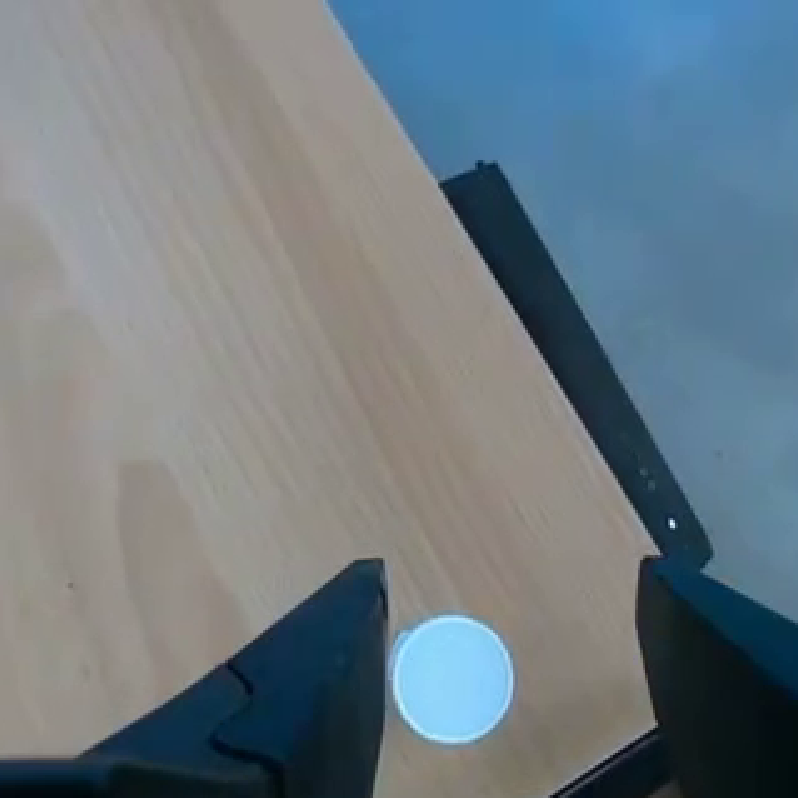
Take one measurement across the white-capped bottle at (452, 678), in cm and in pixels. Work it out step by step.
Real span ≈ 2.6 cm
Opposite edges: (452, 616), (452, 744)
Span in the image = 744 - 616 = 128 px
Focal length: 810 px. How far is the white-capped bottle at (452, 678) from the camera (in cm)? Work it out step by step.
Depth = focal length · real span / span in the image = 810 · 2.6 / 128 = 16.5 cm
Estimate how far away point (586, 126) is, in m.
1.388
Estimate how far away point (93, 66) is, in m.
0.258
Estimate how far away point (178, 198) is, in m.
0.252
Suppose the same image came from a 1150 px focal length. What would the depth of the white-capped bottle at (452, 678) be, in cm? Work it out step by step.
Depth = focal length · real span / span in the image = 1150 · 2.6 / 128 = 23.4 cm
